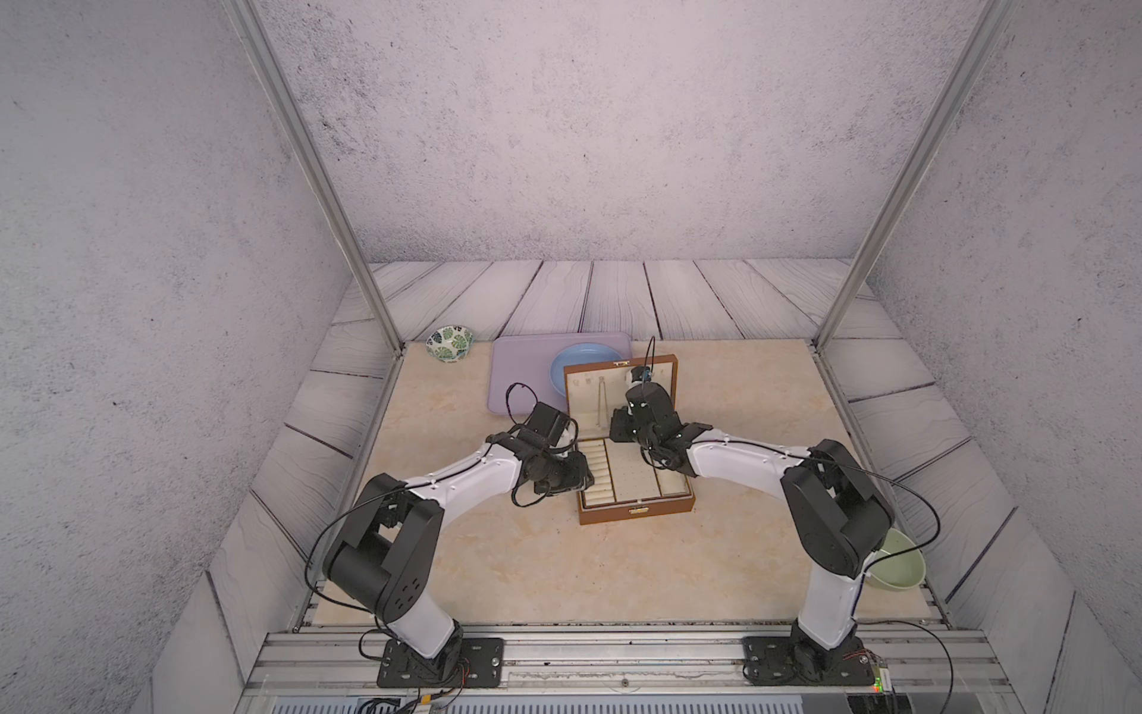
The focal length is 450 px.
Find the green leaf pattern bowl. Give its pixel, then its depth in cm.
(452, 343), 121.9 cm
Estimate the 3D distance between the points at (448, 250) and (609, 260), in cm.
38.0
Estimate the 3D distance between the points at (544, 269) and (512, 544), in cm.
63.0
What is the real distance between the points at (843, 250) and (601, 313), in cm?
59.7
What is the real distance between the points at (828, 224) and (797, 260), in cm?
10.2
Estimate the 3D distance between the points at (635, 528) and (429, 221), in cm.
79.4
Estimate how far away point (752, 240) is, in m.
1.039
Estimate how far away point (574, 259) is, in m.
1.073
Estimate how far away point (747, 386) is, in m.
1.133
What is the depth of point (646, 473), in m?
0.913
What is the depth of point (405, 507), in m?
0.496
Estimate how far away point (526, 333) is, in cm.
124.0
